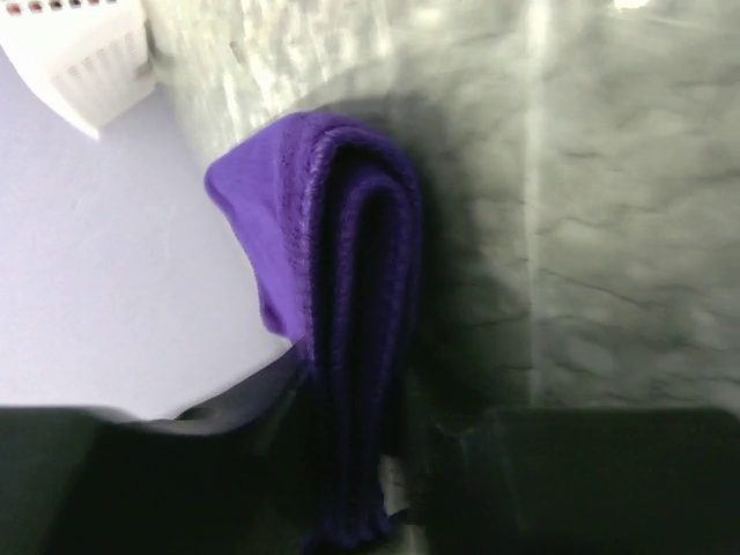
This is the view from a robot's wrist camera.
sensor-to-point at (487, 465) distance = 1.7 in
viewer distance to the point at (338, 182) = 3.8 in
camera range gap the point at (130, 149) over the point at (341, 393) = 21.8 in
